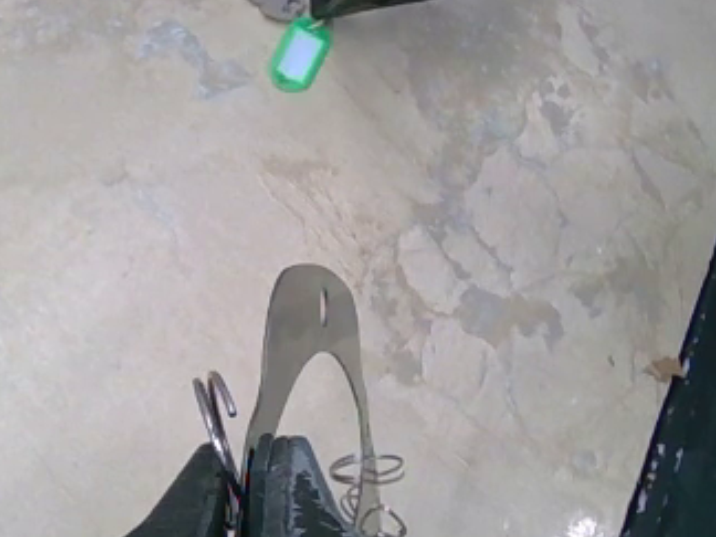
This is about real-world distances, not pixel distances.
Q: Length of the straight line joining the spot at pixel column 403, row 230 and the spot at pixel column 489, row 396? Answer in a sentence.
A: As the crow flies, the spot at pixel column 403, row 230 to the spot at pixel column 489, row 396 is 3.4 in.
Q: Which object has the greater depth, the spot at pixel column 412, row 18 or the spot at pixel column 460, row 321? Answer in a sentence.
A: Depth comparison of the spot at pixel column 412, row 18 and the spot at pixel column 460, row 321: the farther is the spot at pixel column 412, row 18.
Q: Determine the distance from the spot at pixel column 383, row 191 to the spot at pixel column 239, row 151. Answer in a sentence.
A: The distance from the spot at pixel column 383, row 191 to the spot at pixel column 239, row 151 is 2.7 in.
Q: Report the depth value at the spot at pixel column 239, row 151. Answer in a sentence.
A: Judging by eye, the spot at pixel column 239, row 151 is 17.2 in from the camera.
Q: Depth reading at the spot at pixel column 489, row 396? Answer in a sentence.
A: The z-distance from the camera to the spot at pixel column 489, row 396 is 15.7 in.
Q: Does the spot at pixel column 403, row 230 fall at a range of less than 30 in from the camera? (yes/no)
A: Yes.
Q: How far back from the lens is the spot at pixel column 653, row 321? Answer in a sentence.
A: The distance from the camera to the spot at pixel column 653, row 321 is 17.1 in.
